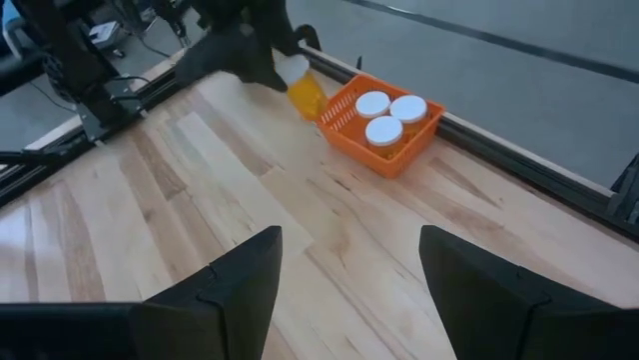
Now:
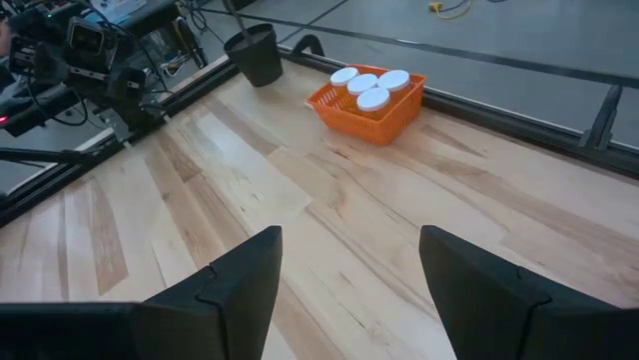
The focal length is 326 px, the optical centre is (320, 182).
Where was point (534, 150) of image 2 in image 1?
[555, 206]
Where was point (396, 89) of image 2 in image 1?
[411, 121]
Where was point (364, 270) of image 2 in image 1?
[372, 337]
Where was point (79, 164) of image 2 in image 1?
[43, 165]
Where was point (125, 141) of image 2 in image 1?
[96, 140]
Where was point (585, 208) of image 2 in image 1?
[609, 286]
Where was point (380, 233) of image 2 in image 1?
[388, 292]
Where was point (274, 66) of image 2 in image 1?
[265, 61]
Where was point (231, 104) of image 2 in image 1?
[216, 102]
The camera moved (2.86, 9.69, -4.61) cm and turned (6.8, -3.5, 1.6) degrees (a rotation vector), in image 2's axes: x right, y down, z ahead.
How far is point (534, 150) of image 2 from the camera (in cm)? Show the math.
In image 1: (555, 206)
Lens distortion: small
Without the rotation = (555, 206) rotated by (-6.8, 3.5, -1.6) degrees = (592, 240)
Shift in y = 240 - 150 = 90 px
Pixels from centre = 240 - 182 = 58 px
Depth = (focal length · move down - pixels from centre · move ahead) / shift = (326 · 9.69 - 58 · (-4.61)) / 90 = (3158.94 - (-267.38)) / 90 = 3426.32 / 90 = 38.1 cm
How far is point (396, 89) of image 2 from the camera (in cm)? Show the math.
In image 1: (411, 121)
Lens distortion: small
Without the rotation = (411, 121) rotated by (-6.8, 3.5, -1.6) degrees = (430, 157)
Shift in y = 157 - 89 = 68 px
Pixels from centre = 157 - 182 = -25 px
Depth = (focal length · move down - pixels from centre · move ahead) / shift = (326 · 9.69 - (-25) · (-4.61)) / 68 = (3158.94 - 115.25) / 68 = 3043.69 / 68 = 44.8 cm
